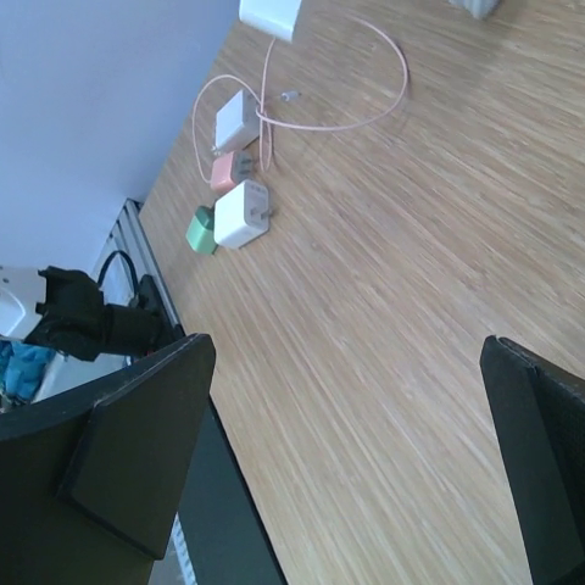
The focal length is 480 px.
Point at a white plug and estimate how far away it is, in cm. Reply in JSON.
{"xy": [244, 207], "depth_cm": 47.9}
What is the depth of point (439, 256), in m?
0.338
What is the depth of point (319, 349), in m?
0.404
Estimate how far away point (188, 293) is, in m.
0.593
